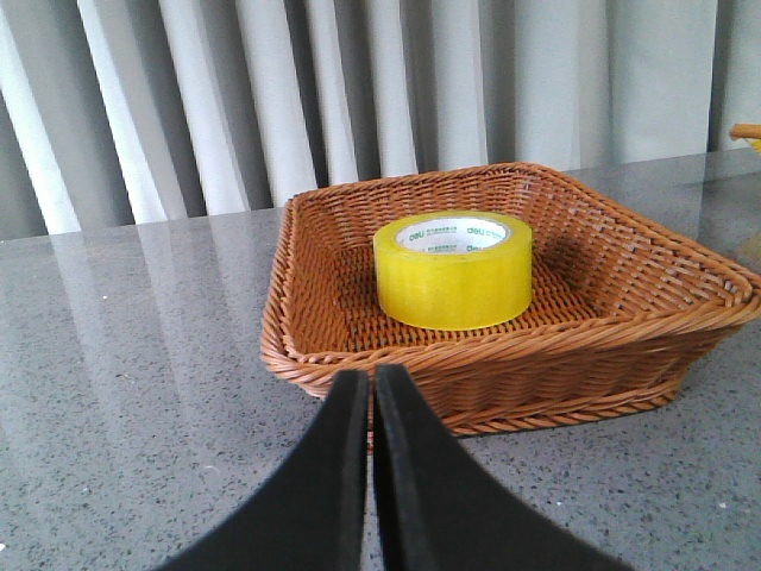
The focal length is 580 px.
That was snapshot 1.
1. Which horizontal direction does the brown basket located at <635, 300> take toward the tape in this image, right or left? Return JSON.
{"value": "left"}
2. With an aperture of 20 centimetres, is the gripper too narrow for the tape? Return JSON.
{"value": false}
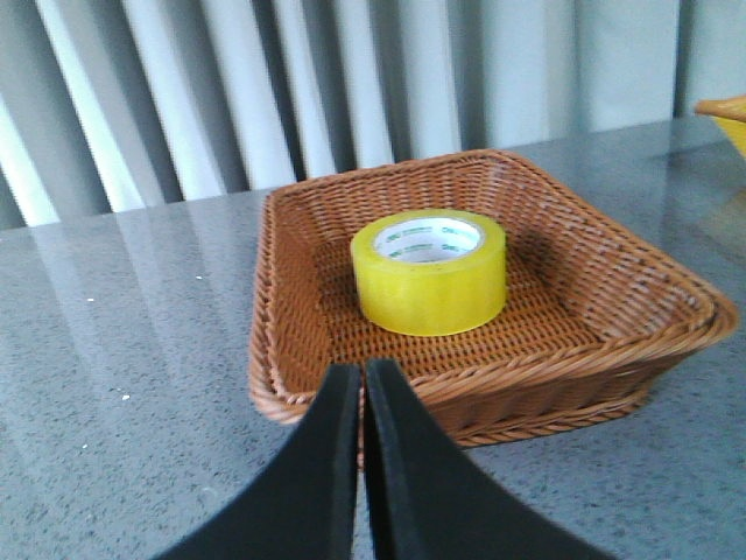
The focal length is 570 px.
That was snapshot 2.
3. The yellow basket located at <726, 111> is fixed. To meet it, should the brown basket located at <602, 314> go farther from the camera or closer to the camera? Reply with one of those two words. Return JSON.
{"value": "farther"}
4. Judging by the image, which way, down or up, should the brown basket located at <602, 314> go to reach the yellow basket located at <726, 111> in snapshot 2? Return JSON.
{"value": "up"}
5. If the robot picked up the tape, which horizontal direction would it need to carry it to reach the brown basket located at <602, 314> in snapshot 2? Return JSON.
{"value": "right"}
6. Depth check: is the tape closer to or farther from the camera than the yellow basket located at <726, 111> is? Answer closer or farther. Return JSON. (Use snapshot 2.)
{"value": "closer"}
